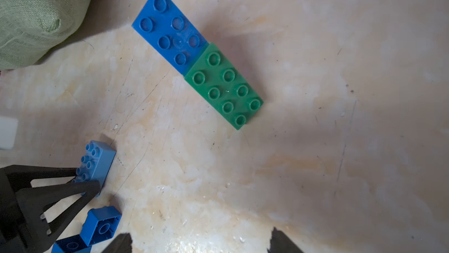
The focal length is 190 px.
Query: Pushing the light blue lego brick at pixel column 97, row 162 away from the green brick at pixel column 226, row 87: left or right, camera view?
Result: left
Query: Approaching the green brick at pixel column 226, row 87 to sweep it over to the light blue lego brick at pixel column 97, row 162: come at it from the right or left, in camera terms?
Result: right
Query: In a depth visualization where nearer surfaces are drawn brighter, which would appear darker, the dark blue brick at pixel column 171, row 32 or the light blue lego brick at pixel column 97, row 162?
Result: the light blue lego brick
